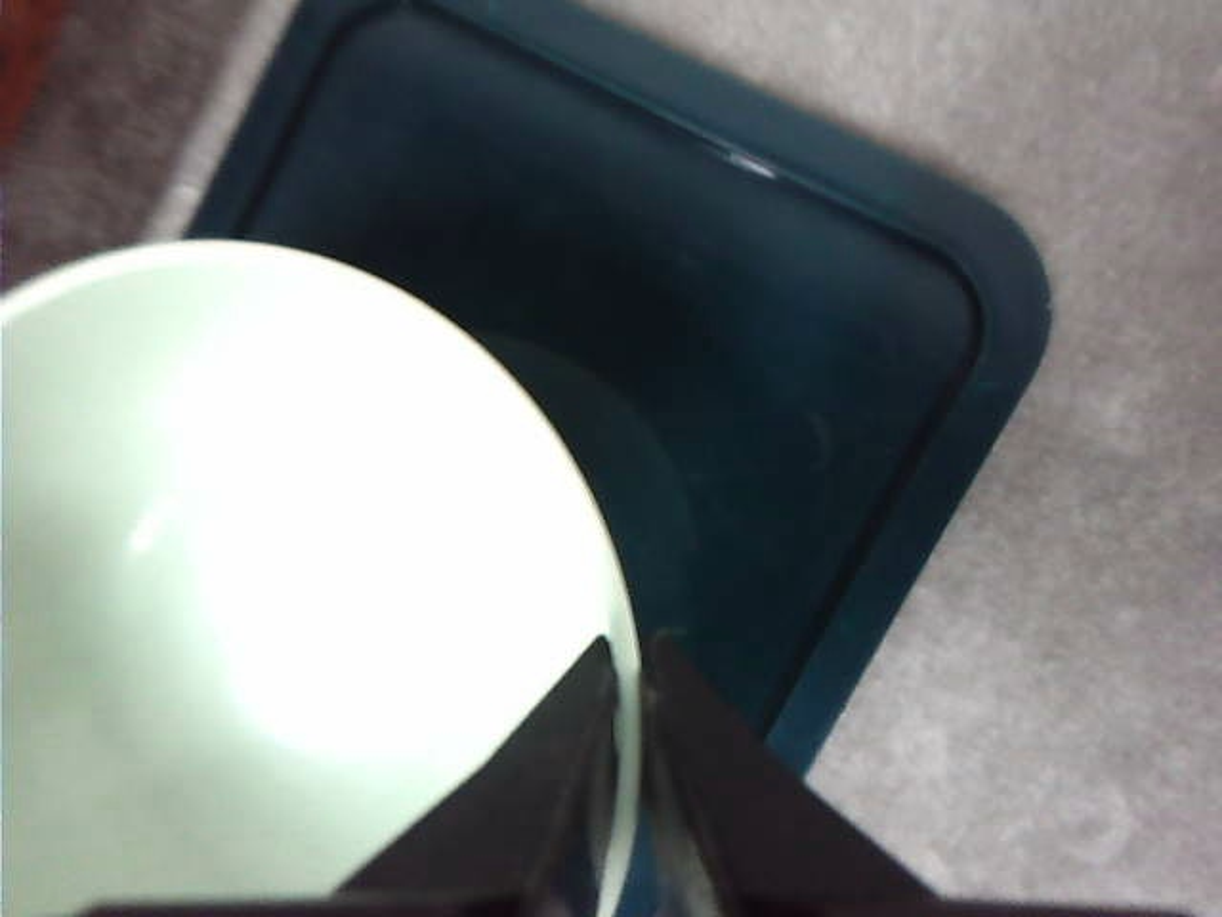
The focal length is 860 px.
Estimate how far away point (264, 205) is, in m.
0.17
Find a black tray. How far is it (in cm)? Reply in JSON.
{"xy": [774, 329], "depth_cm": 16.3}
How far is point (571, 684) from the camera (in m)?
0.11
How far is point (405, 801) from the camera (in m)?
0.15
